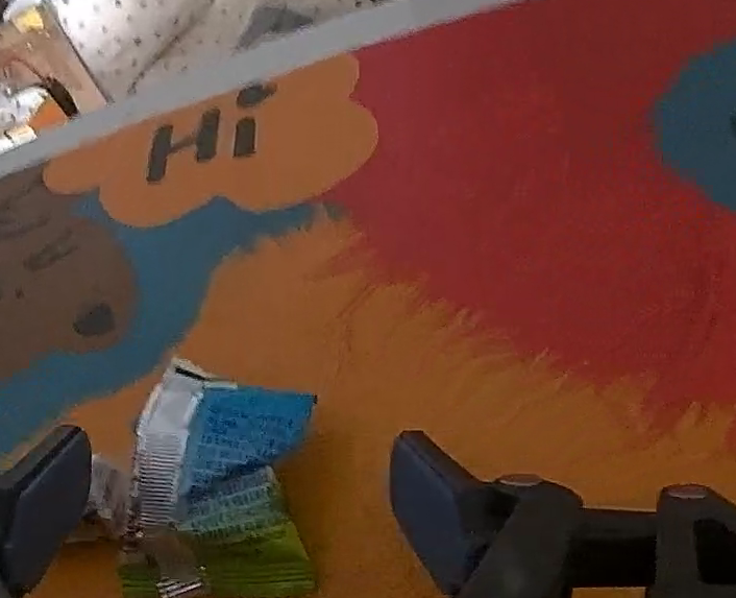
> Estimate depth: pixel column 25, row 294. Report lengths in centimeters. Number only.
28.0
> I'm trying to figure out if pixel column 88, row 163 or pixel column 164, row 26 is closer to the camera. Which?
pixel column 88, row 163
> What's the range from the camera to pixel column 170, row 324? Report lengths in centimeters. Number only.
24.1
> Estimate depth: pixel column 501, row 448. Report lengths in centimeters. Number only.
17.6
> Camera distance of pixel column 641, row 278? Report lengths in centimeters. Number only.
19.3
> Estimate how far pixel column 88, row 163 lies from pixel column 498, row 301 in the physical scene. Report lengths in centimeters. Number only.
20.9
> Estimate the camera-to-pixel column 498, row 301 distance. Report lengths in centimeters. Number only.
20.4
